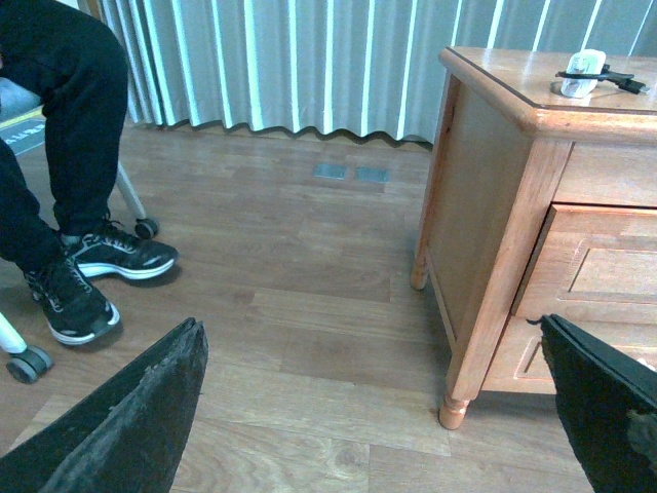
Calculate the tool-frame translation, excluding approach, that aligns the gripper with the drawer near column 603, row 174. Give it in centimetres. right by 26.0 cm, down by 6.6 cm
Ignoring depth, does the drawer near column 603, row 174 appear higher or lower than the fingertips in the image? higher
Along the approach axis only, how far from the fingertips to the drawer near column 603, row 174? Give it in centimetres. ~30.4 cm
